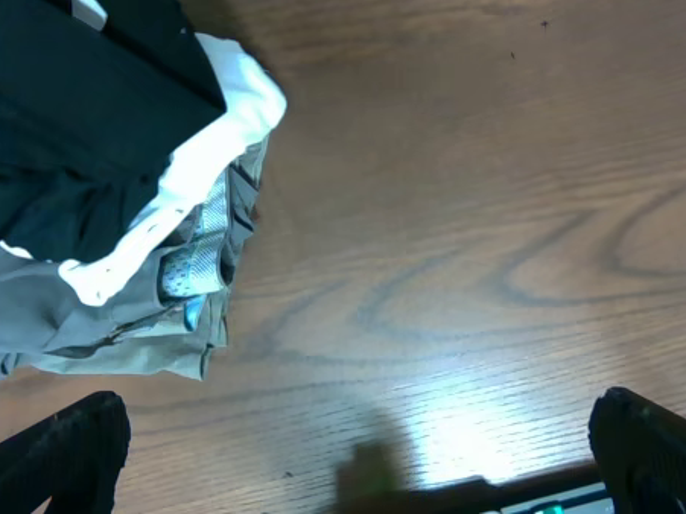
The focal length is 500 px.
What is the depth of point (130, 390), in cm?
42.1
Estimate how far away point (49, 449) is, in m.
0.072
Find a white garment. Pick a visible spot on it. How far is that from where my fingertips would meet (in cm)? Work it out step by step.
Where the fingertips would meet: pixel (355, 415), depth ≈ 9.5 cm
White garment: pixel (203, 155), depth ≈ 35.2 cm
Forward = object depth − fingertip depth = 35.2 − 9.5 = 25.7 cm
Right of the fingertips ≈ -11.2 cm
Down from the fingertips ≈ -9.4 cm
Straight-line distance = √(forward² + right² + down²) = √(25.7² + (-11.2)² + (-9.4)²) = 29.6 cm
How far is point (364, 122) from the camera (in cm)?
42.0
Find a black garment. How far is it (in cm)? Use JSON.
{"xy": [34, 110], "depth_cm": 25.6}
